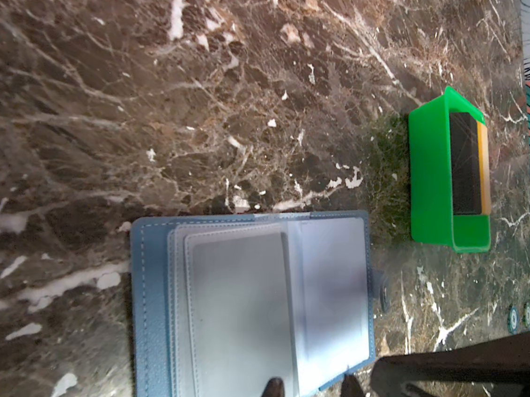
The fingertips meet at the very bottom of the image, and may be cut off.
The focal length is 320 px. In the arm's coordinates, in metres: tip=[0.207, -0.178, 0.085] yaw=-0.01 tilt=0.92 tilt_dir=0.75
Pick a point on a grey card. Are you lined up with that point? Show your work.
Grey card: pixel (243, 321)
Spot straight below the gripper: (202, 347)
Error right in the image ~ 0.021 m
Error up in the image ~ 0.007 m
Image right, in the arm's axes = (cos(yaw), sin(yaw)) = (cos(-0.01), sin(-0.01)) = (1.000, -0.010)
Image up, in the arm's axes = (-sin(yaw), cos(yaw)) = (0.010, 1.000)
Move = error right * image right + error up * image up = 0.021 * (1.000, -0.010) + 0.007 * (0.010, 1.000) = (0.021, 0.007) m
Target = tip + move = (0.207, -0.178) + (0.021, 0.007) = (0.228, -0.171) m
Length of the move = sqrt(0.021**2 + 0.007**2) = 0.022 m
Lined up (within 0.02 m)? 0.022 >= 0.02, so no
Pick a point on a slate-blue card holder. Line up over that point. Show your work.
Slate-blue card holder: pixel (157, 330)
Spot straight below the gripper: (202, 347)
Error right in the image ~ -0.019 m
Error up in the image ~ 0.010 m
Image right, in the arm's axes = (cos(yaw), sin(yaw)) = (cos(-0.01), sin(-0.01)) = (1.000, -0.010)
Image up, in the arm's axes = (-sin(yaw), cos(yaw)) = (0.010, 1.000)
Move = error right * image right + error up * image up = -0.019 * (1.000, -0.010) + 0.010 * (0.010, 1.000) = (-0.019, 0.010) m
Target = tip + move = (0.207, -0.178) + (-0.019, 0.010) = (0.188, -0.168) m
Length of the move = sqrt((-0.019)**2 + 0.010**2) = 0.021 m
Lined up already (within 0.02 m)? 0.021 >= 0.02, so no
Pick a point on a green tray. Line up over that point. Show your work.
Green tray: pixel (430, 175)
Spot straight below the gripper: (202, 347)
Error right in the image ~ 0.192 m
Error up in the image ~ 0.100 m
Image right, in the arm's axes = (cos(yaw), sin(yaw)) = (cos(-0.01), sin(-0.01)) = (1.000, -0.010)
Image up, in the arm's axes = (-sin(yaw), cos(yaw)) = (0.010, 1.000)
Move = error right * image right + error up * image up = 0.192 * (1.000, -0.010) + 0.100 * (0.010, 1.000) = (0.193, 0.098) m
Target = tip + move = (0.207, -0.178) + (0.193, 0.098) = (0.400, -0.080) m
Length of the move = sqrt(0.193**2 + 0.098**2) = 0.216 m
Lined up already (within 0.02 m)? 0.216 >= 0.02, so no
